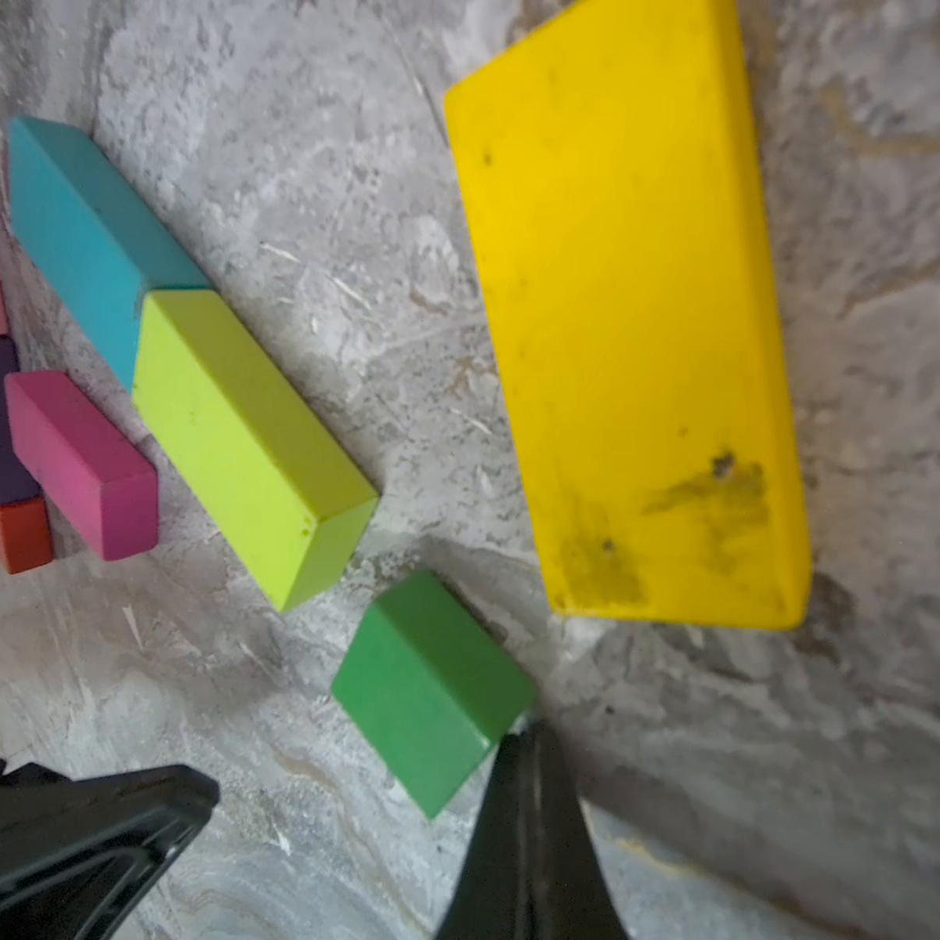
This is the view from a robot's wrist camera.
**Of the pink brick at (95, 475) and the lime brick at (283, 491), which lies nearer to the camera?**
The lime brick.

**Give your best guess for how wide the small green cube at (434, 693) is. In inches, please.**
1.2 in.

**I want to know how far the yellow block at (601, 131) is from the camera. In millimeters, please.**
53 mm.

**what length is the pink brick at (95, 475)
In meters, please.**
0.067 m.

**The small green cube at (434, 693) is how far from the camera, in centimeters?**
8.9 cm.

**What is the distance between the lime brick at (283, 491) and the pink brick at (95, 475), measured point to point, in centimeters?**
9.3 cm.

